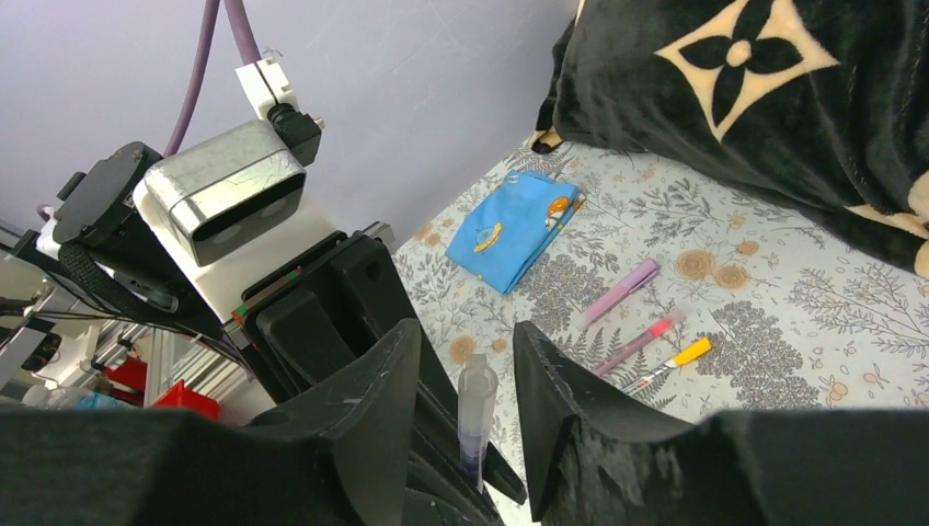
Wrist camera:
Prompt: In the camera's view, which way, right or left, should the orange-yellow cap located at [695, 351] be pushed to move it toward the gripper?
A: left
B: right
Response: A: left

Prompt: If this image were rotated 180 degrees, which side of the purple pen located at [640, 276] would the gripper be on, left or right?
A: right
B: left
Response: A: right

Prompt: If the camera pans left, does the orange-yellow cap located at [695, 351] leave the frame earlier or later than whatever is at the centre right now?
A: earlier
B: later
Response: A: earlier

